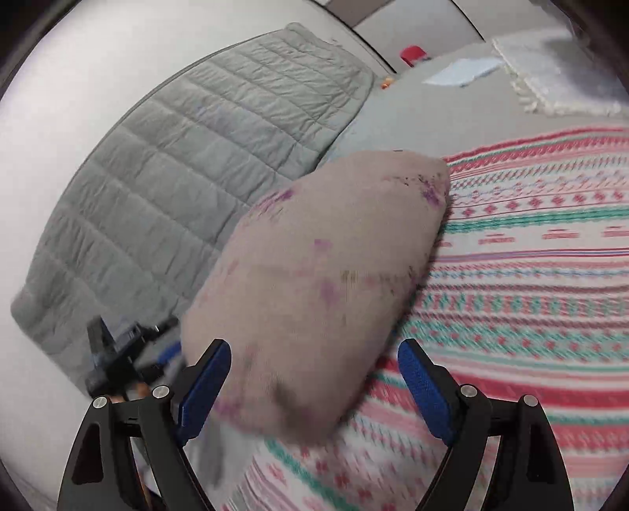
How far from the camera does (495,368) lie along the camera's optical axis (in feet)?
0.404

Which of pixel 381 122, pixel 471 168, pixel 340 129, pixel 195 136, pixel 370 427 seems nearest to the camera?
pixel 370 427

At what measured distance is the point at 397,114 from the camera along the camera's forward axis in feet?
1.870

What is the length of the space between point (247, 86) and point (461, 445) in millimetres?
906

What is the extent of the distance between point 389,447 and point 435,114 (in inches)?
24.21

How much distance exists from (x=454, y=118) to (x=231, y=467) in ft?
2.488

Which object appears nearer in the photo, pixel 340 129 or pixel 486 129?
pixel 486 129

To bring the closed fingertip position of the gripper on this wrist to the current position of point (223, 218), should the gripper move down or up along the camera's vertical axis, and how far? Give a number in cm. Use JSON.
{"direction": "up", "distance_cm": 17.0}

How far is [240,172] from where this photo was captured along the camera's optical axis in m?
0.563

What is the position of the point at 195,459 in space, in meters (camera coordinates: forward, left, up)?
(0.349, 0.250, -0.385)

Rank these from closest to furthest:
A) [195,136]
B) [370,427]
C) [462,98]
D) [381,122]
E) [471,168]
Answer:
[370,427]
[471,168]
[462,98]
[195,136]
[381,122]

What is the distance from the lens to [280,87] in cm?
64.3

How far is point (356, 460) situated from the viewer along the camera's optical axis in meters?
0.172

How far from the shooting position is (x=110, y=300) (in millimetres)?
394

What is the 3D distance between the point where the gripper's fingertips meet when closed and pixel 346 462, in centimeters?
15.0

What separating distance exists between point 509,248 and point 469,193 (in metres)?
0.102

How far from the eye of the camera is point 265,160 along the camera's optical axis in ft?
1.956

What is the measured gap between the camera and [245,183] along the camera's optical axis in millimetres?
567

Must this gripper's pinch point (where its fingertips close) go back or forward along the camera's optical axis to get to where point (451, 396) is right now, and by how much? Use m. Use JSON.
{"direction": "back", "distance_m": 0.059}

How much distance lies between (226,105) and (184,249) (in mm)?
457

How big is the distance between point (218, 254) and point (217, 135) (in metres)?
0.336

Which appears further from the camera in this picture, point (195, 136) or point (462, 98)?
point (195, 136)

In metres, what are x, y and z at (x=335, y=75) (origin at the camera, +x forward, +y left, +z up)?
(0.756, -0.082, 0.834)

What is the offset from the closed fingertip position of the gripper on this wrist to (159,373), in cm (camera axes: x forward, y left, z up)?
(14.8, 22.8, -10.5)

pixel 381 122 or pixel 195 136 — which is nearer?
pixel 195 136

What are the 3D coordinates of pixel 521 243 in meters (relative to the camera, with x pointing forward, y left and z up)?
(0.148, -0.174, 0.027)

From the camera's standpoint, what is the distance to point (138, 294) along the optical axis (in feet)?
1.408
